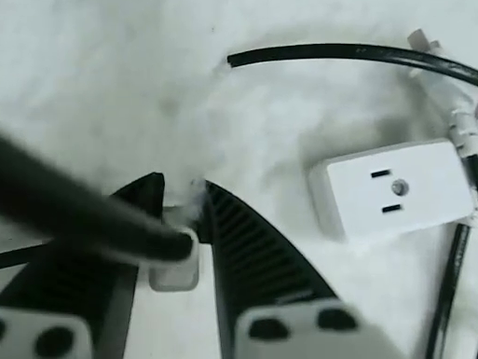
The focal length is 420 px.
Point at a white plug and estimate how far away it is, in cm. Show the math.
Position in the image: (389, 191)
Edge pixels: (381, 148), (400, 233)
Apparent size = √((400 − 381)² + (233 − 148)²) = 87 px
Actual size ≈ 2.8 cm
Distance from the camera = focal length × actual size / apparent size = 420 × 2.8 / 87 = 13.5 cm
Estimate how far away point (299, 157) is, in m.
0.166
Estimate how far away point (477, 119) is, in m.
0.159
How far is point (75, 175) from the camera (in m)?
0.166
